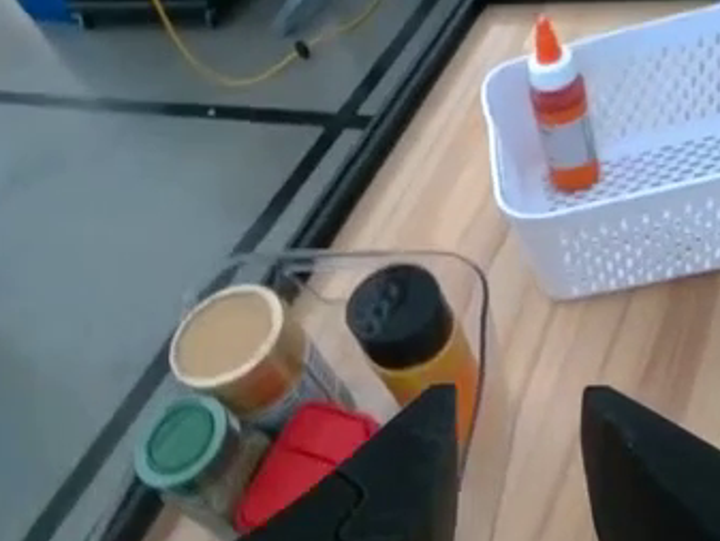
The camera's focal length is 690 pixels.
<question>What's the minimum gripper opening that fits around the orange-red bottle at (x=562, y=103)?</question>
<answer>The breadth of the orange-red bottle at (x=562, y=103) is about 33 mm.</answer>
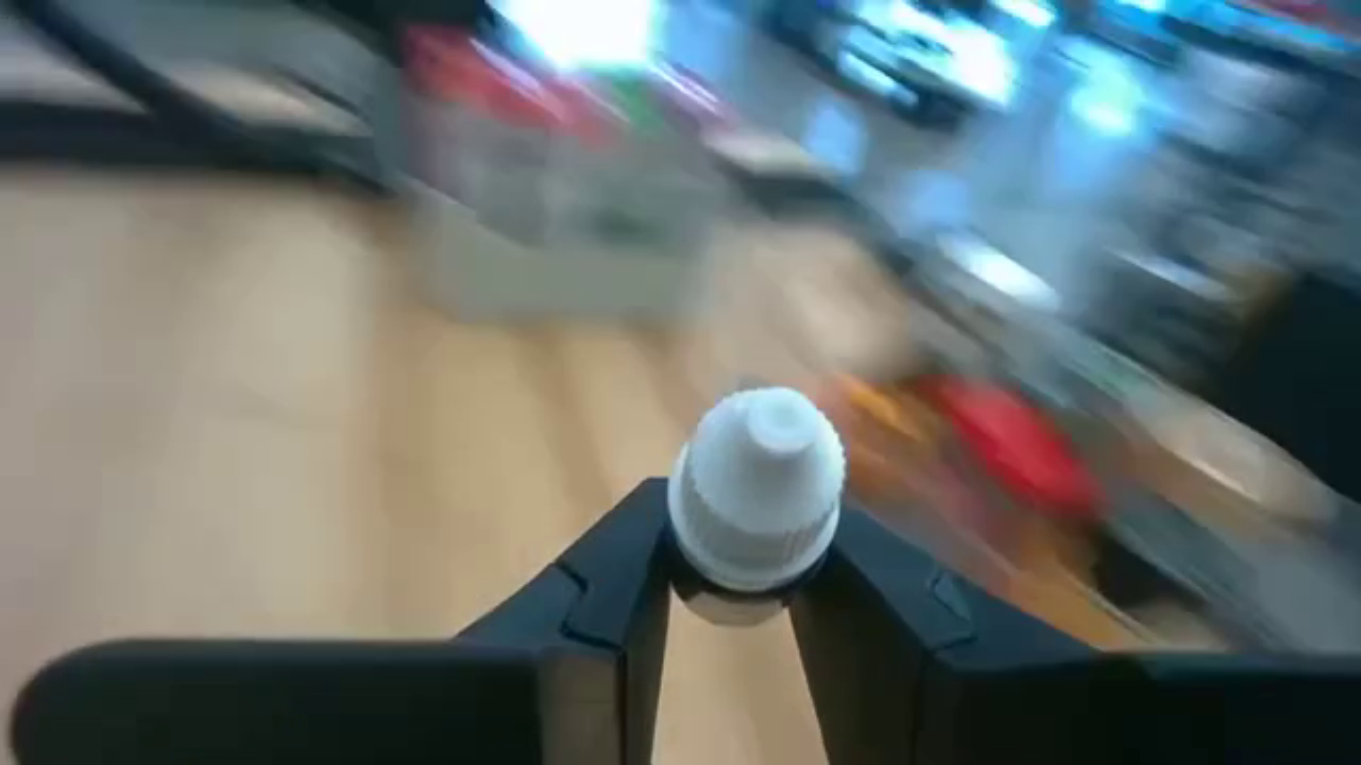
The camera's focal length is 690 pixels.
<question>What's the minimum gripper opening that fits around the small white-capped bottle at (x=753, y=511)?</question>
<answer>The breadth of the small white-capped bottle at (x=753, y=511) is about 21 mm.</answer>
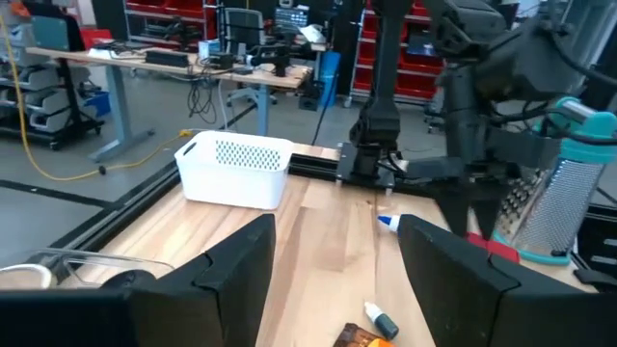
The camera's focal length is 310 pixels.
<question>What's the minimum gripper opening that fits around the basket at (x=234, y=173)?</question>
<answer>The breadth of the basket at (x=234, y=173) is about 187 mm.</answer>
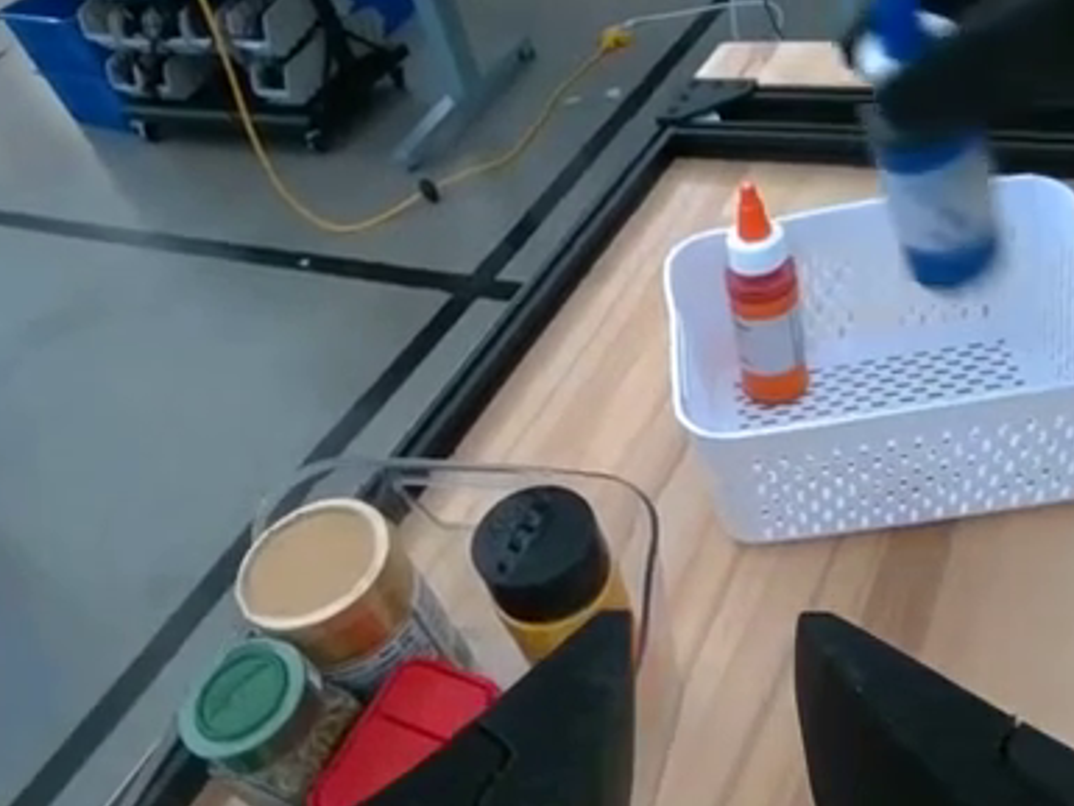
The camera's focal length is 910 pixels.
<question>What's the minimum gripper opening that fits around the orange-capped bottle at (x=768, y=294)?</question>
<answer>The breadth of the orange-capped bottle at (x=768, y=294) is about 34 mm.</answer>
